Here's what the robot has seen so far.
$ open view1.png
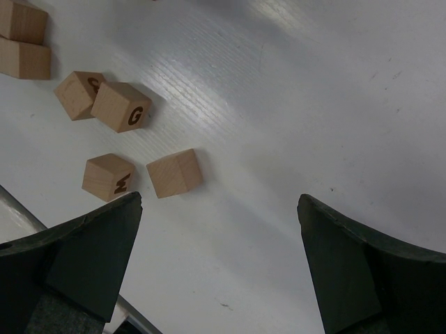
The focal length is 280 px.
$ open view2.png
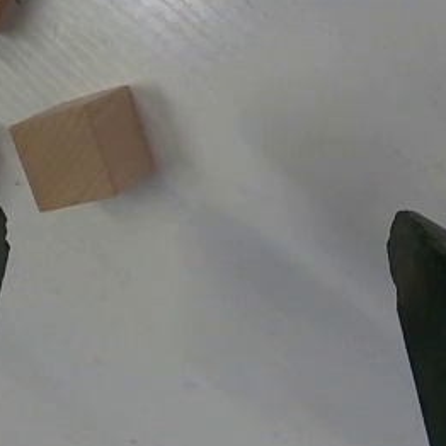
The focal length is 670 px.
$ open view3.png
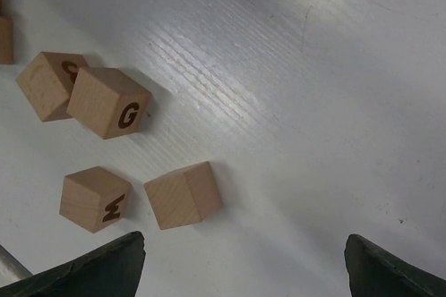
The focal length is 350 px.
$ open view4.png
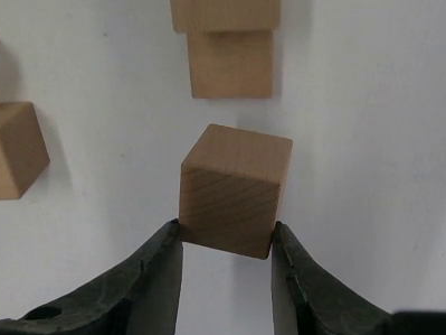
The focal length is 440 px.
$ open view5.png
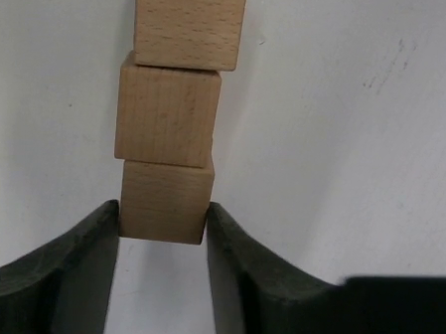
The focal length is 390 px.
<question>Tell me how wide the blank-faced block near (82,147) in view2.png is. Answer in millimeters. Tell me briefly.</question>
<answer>The blank-faced block near (82,147) in view2.png: about 40 millimetres.</answer>
